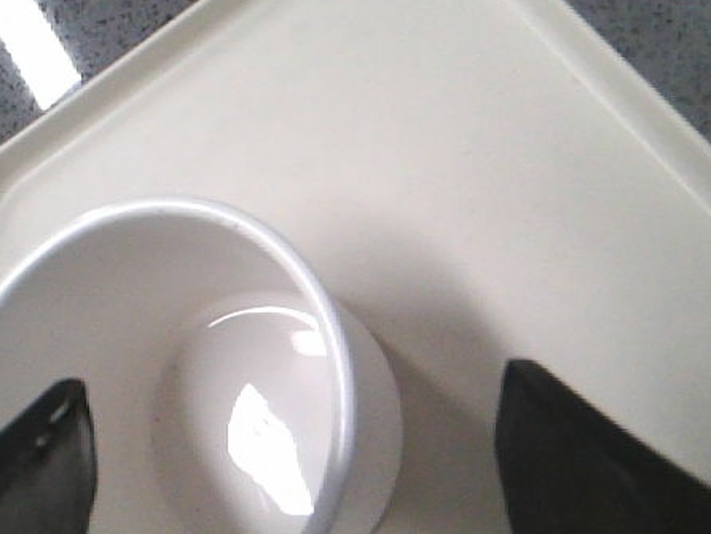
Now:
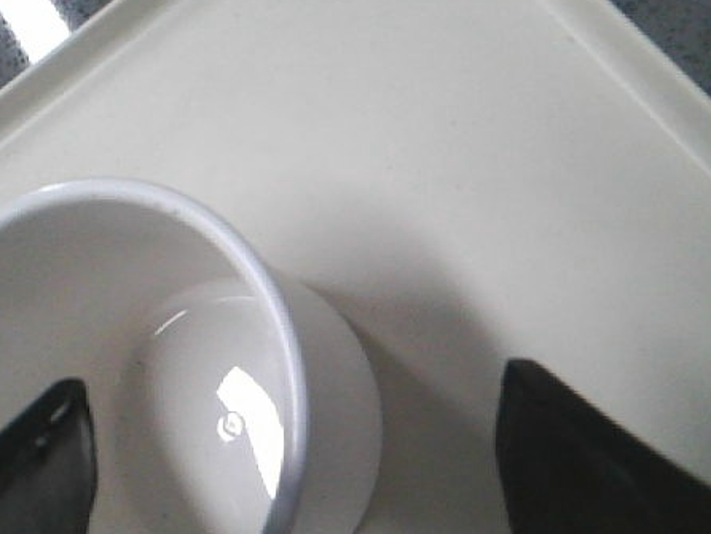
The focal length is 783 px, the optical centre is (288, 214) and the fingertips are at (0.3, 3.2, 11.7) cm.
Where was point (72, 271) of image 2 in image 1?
[126, 281]
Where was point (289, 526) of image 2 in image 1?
[331, 520]
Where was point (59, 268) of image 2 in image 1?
[116, 278]
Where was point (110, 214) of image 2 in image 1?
[171, 228]
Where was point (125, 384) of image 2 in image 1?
[160, 387]
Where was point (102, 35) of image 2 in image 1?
[142, 65]
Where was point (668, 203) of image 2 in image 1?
[664, 229]
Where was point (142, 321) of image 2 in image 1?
[179, 328]
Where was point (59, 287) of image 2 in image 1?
[113, 296]
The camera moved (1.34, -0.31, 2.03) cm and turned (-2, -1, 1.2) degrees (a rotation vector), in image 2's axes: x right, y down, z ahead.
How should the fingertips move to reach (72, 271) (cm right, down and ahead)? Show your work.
Same point in image 1: (126, 281)
Lens distortion: small
Corrected for the turn = (126, 281) rotated by (2, 1, -1.2) degrees = (142, 257)
Parallax in x = 142 - 72 = 70 px
Pixels from centre = 142 - 288 = -146 px
Depth = (focal length * move right - pixels from centre * move ahead) / parallax = (783 * 1.34 - (-146) * 2.03) / 70 = (1049.22 - (-296.38)) / 70 = 1345.6 / 70 = 19.2 cm
Right of the camera = (x - centre x) * depth / focal length = (72 - 288) * 19.2 / 783 = -5.3 cm
Down from the camera = (y - centre y) * depth / focal length = (271 - 214) * 19.2 / 783 = 1.4 cm
From the fingertips = (right, down, depth) - fingertips = (-5.3, 1.4, 19.2) - (0.3, 3.2, 11.7) = (-5.6, -1.8, 7.5) cm
If I closed now, would that point be between the fingertips? no
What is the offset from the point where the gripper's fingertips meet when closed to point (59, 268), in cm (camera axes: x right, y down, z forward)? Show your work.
Same point in image 1: (116, 278)
Lens distortion: small
Corrected for the turn = (116, 278) rotated by (2, 1, -1.2) degrees = (132, 254)
Parallax in x = 132 - 59 = 73 px
Pixels from centre = 132 - 288 = -156 px
Depth = (focal length * move right - pixels from centre * move ahead) / parallax = (783 * 1.34 - (-156) * 2.03) / 73 = (1049.22 - (-316.68)) / 73 = 1365.9 / 73 = 18.7 cm
Right of the camera = (x - centre x) * depth / focal length = (59 - 288) * 18.7 / 783 = -5.5 cm
Down from the camera = (y - centre y) * depth / focal length = (268 - 214) * 18.7 / 783 = 1.3 cm
From the fingertips = (right, down, depth) - fingertips = (-5.5, 1.3, 18.7) - (0.3, 3.2, 11.7) = (-5.8, -1.9, 7.0) cm
If I closed now, would that point be between the fingertips? no
